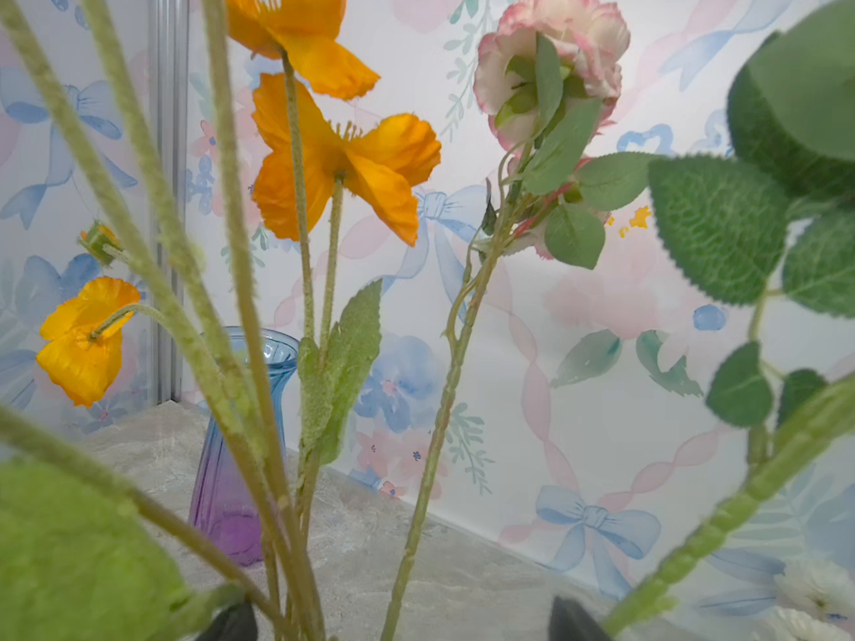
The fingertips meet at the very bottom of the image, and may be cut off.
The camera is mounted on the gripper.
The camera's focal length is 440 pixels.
Query: How far above or below the gripper's pointing line does the pink bloom @ (559, 10) sit in the in-hand camera?
Result: 5.4 inches up
Query: Which way is the pink bloom @ (559, 10), left or right of the gripper jaws?
Result: right
Query: Advance the TCP 4 inches along its approach direction: would it remain short of the pink bloom @ (559, 10)? (yes/no)
Result: yes
